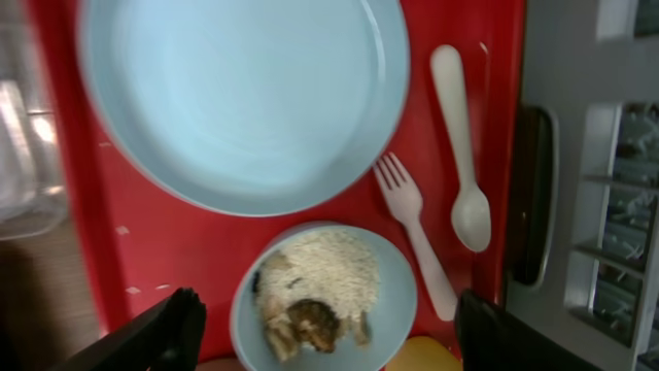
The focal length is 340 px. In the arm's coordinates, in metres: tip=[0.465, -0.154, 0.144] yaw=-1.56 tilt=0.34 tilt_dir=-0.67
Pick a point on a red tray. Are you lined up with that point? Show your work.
Red tray: pixel (161, 245)
Spot straight below the gripper: (285, 198)
Gap right in the picture ≈ -0.082 m
Gap up in the picture ≈ -0.031 m
Picture right, in the arm's axes = (cos(yaw), sin(yaw)) = (cos(-1.56), sin(-1.56)) = (0.011, -1.000)
Picture up, in the arm's axes = (-sin(yaw), cos(yaw)) = (1.000, 0.011)
Move = gap right * picture right + gap up * picture up = -0.082 * (0.011, -1.000) + (-0.031) * (1.000, 0.011) = (-0.032, 0.082) m
Goal = tip + move = (0.465, -0.154) + (-0.032, 0.082) = (0.433, -0.072) m
Distance to move = sqrt((-0.032)^2 + 0.082^2) = 0.088 m
Lined up (within 0.02 m)? 0.088 >= 0.02, so no
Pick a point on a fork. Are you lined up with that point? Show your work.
Fork: pixel (404, 199)
Spot straight below the gripper: (285, 198)
Gap right in the picture ≈ 0.087 m
Gap up in the picture ≈ -0.005 m
Picture right, in the arm's axes = (cos(yaw), sin(yaw)) = (cos(-1.56), sin(-1.56)) = (0.011, -1.000)
Picture up, in the arm's axes = (-sin(yaw), cos(yaw)) = (1.000, 0.011)
Move = gap right * picture right + gap up * picture up = 0.087 * (0.011, -1.000) + (-0.005) * (1.000, 0.011) = (-0.004, -0.087) m
Goal = tip + move = (0.465, -0.154) + (-0.004, -0.087) = (0.461, -0.241) m
Distance to move = sqrt((-0.004)^2 + (-0.087)^2) = 0.087 m
Lined up (within 0.02 m)? 0.087 >= 0.02, so no
